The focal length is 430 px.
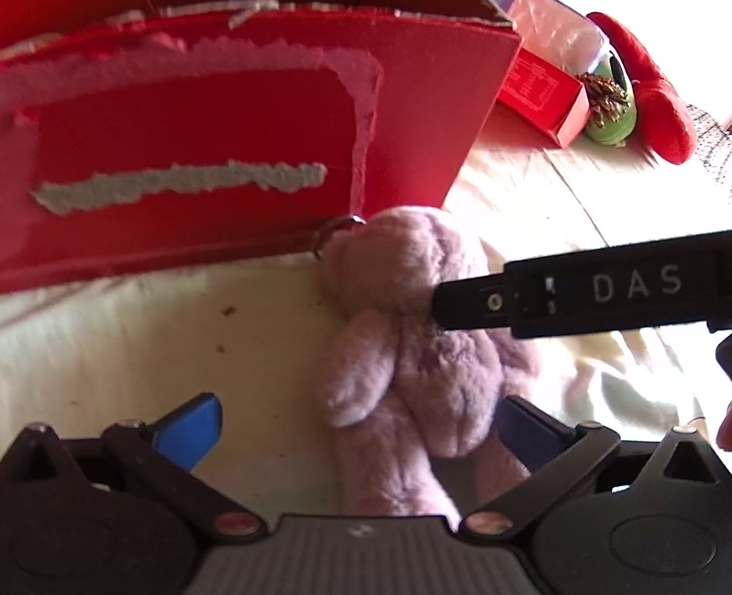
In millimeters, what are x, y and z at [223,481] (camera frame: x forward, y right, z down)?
(151, -56, 72)

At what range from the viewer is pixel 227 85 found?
11.7 cm

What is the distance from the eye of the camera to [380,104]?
0.142 metres

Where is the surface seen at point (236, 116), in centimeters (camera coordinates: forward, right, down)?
(12.9, -4.3, -6.0)

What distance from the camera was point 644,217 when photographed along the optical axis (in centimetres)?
29.5

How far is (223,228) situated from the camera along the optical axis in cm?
17.8

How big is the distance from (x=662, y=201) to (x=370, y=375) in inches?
13.42

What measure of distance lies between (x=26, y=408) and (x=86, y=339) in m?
0.045

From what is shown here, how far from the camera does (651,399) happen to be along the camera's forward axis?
0.204 metres

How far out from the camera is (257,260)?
204 millimetres

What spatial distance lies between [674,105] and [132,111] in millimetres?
430

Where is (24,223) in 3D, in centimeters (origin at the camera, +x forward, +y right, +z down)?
(13.2, -13.9, -3.0)

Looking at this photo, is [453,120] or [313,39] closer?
[313,39]

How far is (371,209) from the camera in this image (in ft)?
0.637

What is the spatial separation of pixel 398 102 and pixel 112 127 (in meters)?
0.100

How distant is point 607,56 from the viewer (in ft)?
0.932

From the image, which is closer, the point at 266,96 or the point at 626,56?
the point at 266,96

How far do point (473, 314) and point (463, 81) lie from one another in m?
0.085

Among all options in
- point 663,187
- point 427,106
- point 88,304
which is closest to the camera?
point 427,106

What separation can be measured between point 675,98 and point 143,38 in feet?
1.466

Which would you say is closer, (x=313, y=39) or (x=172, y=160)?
(x=313, y=39)

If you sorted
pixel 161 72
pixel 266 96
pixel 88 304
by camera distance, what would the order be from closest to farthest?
pixel 161 72 → pixel 266 96 → pixel 88 304

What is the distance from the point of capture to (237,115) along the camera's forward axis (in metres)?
0.129
